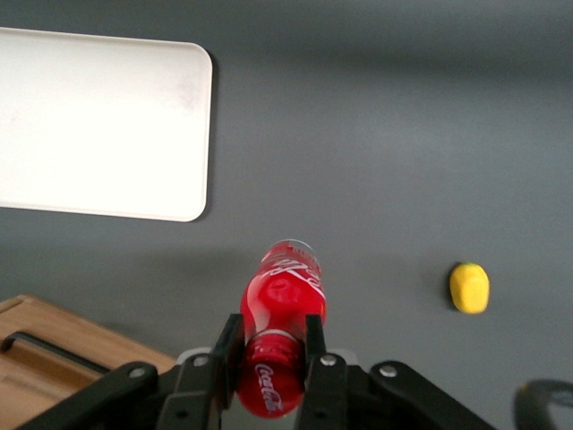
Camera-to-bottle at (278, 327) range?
~15.2 cm
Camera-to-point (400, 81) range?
~52.0 cm
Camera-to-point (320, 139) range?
~53.2 cm
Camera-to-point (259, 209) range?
~54.8 cm
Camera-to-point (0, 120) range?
~53.0 cm
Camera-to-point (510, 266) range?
~55.9 cm
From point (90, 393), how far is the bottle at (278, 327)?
~7.7 cm
